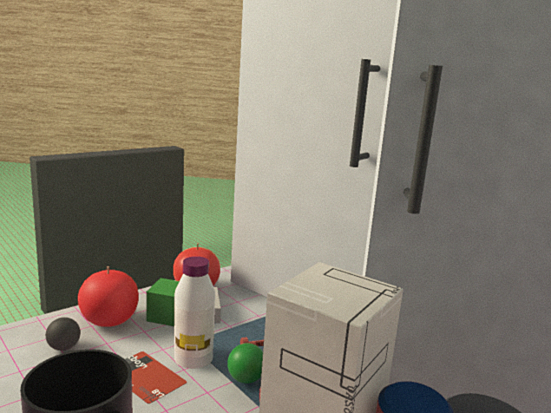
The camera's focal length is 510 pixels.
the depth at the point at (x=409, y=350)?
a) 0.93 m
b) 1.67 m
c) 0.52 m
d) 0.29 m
c

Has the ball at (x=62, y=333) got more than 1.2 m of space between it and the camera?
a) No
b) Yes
a

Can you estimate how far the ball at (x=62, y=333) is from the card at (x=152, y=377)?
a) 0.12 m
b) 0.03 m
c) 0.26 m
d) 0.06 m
a

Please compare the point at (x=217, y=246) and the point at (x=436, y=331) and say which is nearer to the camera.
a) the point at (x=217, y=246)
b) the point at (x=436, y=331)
b

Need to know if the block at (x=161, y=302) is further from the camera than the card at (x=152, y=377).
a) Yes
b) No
a

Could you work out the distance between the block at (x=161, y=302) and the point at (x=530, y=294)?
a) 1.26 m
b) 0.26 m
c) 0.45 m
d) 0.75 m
c

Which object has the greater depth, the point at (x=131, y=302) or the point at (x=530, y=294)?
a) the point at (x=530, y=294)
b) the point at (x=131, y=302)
b

